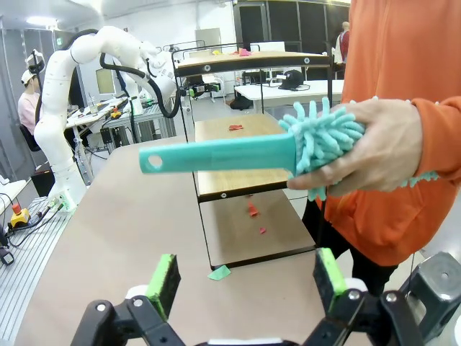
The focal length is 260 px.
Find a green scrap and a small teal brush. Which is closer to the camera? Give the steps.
Green scrap: pixel (218, 274), depth ≈ 44.8 cm
Small teal brush: pixel (314, 140), depth ≈ 20.3 cm
Compare the depths: 20.3 < 44.8
Answer: small teal brush
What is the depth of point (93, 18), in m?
3.378
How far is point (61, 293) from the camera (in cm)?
45.1
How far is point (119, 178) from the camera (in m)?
0.895
